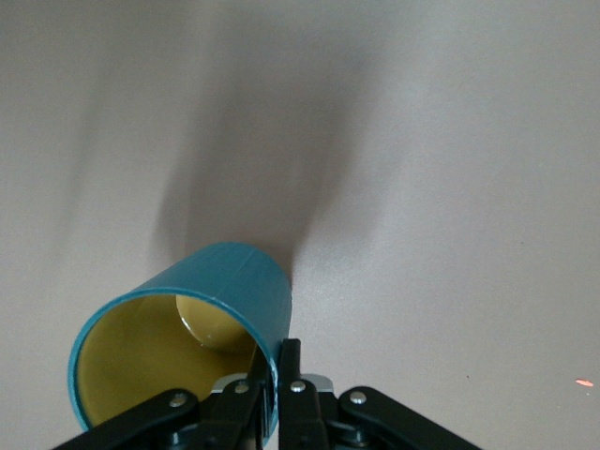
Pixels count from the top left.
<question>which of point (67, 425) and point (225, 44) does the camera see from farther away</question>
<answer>Point (67, 425) is more distant.</answer>
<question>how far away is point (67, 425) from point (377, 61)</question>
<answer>0.322 metres</answer>
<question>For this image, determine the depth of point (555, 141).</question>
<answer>About 0.215 metres.</answer>
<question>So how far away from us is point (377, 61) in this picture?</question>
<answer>It's about 0.207 metres away.</answer>
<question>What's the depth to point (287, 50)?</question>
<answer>I'd estimate 0.207 metres.</answer>
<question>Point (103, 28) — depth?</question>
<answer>0.205 metres or so.</answer>
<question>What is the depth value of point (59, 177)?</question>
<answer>That's 0.222 metres.</answer>
